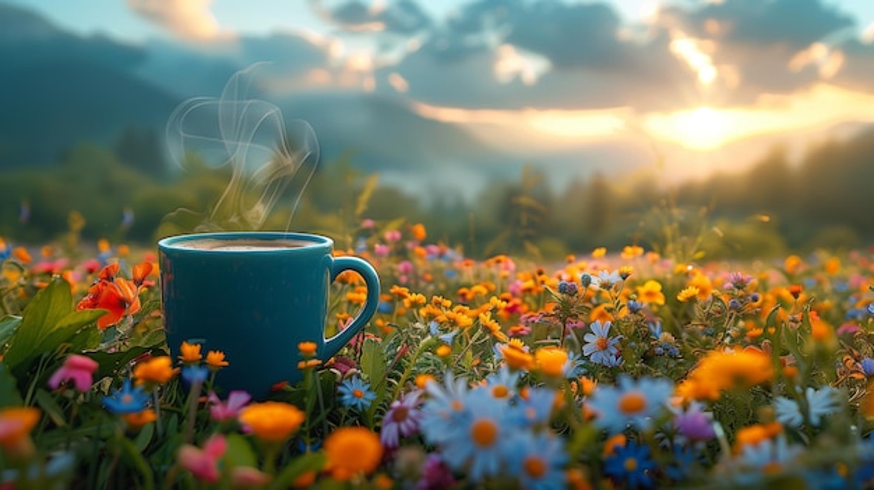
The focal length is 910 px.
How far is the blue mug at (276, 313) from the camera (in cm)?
41.6
